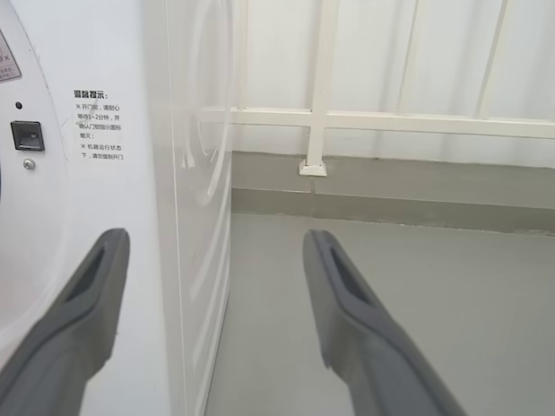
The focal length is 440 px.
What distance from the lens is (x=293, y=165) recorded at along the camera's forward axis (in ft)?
4.141

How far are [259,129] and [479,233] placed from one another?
0.610 metres

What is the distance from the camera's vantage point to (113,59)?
0.244 metres

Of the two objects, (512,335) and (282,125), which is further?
(282,125)

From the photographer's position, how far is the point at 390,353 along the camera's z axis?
76mm

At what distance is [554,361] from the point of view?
78.7 cm

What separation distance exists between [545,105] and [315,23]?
24.45 inches

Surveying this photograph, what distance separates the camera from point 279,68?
1170 mm

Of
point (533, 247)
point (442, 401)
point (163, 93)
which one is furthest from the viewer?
point (533, 247)

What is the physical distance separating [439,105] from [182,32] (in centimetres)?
103.7

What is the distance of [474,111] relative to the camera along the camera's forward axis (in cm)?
124.1

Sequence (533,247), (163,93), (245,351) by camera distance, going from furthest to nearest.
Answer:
(533,247)
(245,351)
(163,93)

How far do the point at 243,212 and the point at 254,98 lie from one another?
0.318 meters

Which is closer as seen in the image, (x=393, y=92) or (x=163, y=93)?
(x=163, y=93)

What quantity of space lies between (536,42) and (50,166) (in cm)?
122.8

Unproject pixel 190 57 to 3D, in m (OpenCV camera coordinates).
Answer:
(-0.071, -0.123, 0.354)

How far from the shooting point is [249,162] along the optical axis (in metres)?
1.269

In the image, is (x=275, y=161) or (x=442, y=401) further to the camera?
(x=275, y=161)

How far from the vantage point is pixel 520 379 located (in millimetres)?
744

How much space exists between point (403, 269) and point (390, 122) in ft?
1.300

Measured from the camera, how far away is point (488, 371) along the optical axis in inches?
29.69

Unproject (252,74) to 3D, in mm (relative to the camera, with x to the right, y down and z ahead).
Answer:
(-69, -354, 1177)

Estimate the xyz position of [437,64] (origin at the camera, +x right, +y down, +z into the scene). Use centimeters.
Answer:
(39.8, -36.4, 118.8)
